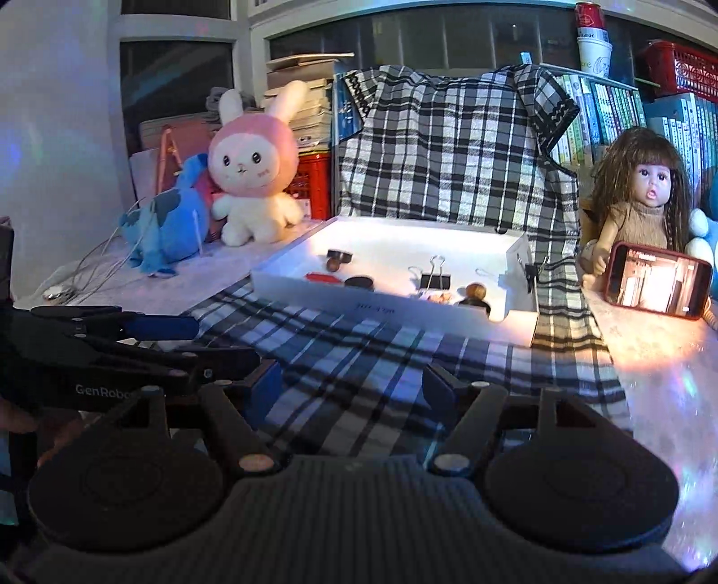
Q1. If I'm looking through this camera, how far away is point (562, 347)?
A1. 26 cm from the camera.

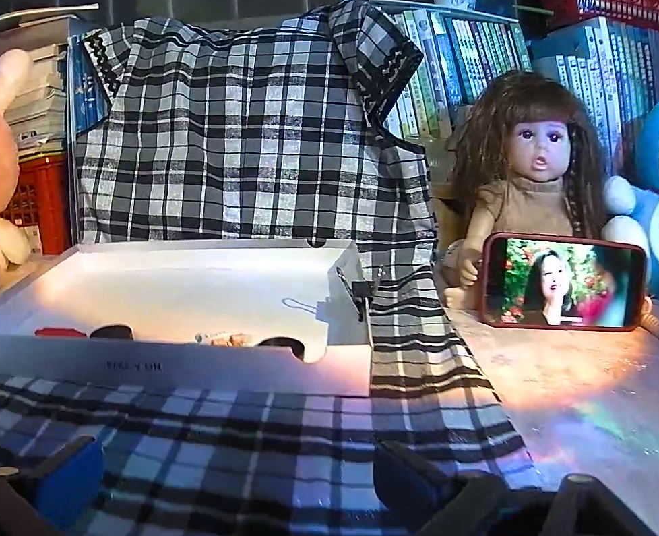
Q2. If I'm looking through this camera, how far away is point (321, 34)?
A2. 54 cm from the camera.

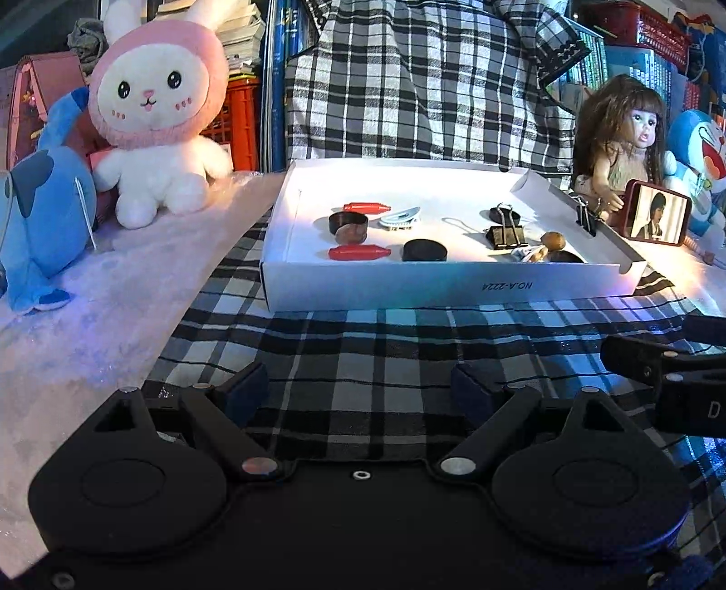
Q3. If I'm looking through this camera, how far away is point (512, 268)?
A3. 20 cm from the camera.

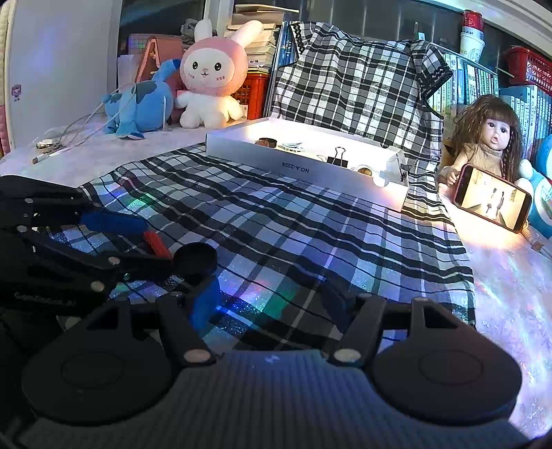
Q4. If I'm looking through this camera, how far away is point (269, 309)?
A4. 16 cm from the camera.

